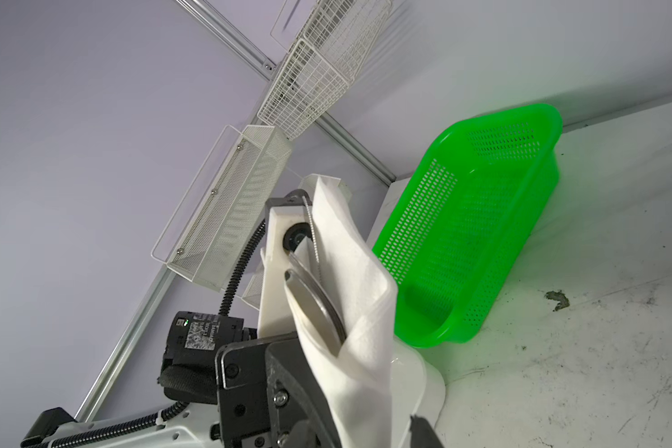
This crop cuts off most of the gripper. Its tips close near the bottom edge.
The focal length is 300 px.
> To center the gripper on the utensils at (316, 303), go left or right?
Left, judging by the image.
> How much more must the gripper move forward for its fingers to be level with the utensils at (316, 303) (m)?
Something like 0.039 metres.
